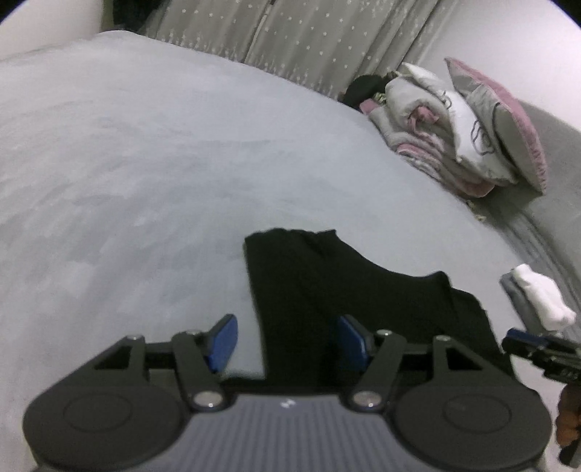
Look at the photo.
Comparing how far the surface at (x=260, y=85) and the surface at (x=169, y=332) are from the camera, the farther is the surface at (x=260, y=85).
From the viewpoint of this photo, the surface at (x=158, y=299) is 150 mm away.
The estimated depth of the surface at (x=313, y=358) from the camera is 160 mm.
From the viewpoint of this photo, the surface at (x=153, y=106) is 336 mm away.
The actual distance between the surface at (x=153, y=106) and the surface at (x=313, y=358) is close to 409 mm.
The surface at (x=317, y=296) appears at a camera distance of 200 mm.
